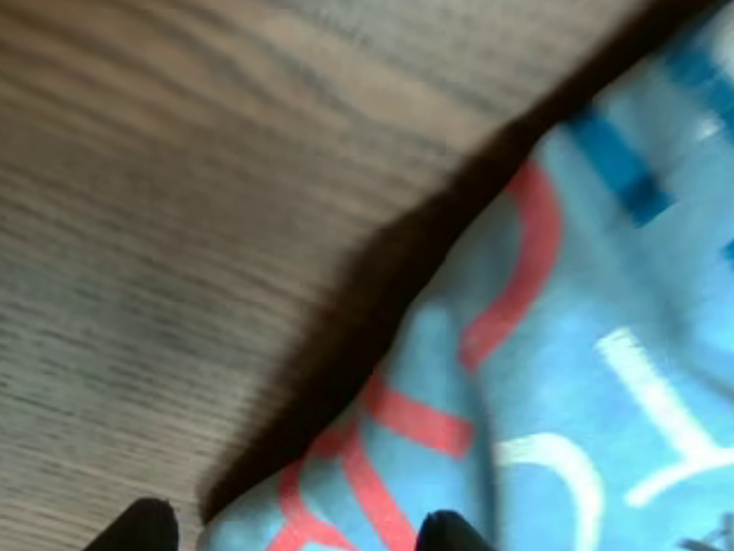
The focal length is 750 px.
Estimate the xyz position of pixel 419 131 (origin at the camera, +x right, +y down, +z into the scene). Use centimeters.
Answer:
(1.1, -3.1, 16.0)

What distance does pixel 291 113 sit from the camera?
0.153 metres

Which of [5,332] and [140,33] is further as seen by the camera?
[5,332]

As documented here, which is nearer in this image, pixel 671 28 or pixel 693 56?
pixel 693 56

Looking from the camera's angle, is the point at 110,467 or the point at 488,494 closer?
the point at 488,494

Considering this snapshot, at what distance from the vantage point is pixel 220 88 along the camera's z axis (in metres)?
0.149

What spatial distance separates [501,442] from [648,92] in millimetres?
70

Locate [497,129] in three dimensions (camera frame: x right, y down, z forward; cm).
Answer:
(2.8, -3.1, 16.3)

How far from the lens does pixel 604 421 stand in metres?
0.136

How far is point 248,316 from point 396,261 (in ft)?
0.120

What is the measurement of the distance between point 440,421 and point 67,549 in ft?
0.370

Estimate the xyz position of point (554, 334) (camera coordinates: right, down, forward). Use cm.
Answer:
(3.3, 1.1, 13.5)

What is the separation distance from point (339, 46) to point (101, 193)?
58 mm

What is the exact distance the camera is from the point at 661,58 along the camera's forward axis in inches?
5.66

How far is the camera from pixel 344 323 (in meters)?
0.176

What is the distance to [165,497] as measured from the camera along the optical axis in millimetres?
188

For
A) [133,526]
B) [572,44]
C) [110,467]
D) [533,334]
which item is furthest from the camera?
[110,467]

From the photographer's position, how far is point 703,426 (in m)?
0.135

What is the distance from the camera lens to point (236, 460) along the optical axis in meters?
0.187

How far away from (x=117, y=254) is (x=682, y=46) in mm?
120

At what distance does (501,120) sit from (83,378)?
112 mm

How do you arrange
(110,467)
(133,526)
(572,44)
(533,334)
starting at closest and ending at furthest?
(133,526) < (533,334) < (572,44) < (110,467)

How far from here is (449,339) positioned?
0.471 feet
